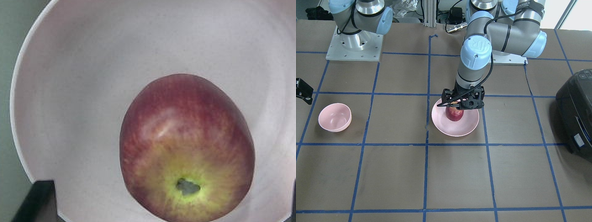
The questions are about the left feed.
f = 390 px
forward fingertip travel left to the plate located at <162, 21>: 9.0 cm
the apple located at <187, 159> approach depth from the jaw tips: 2.6 cm
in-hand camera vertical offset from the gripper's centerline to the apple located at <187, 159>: Up by 0.4 cm
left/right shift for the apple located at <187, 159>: Right by 0.8 cm
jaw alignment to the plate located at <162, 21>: Left by 0.3 cm; up by 6.6 cm
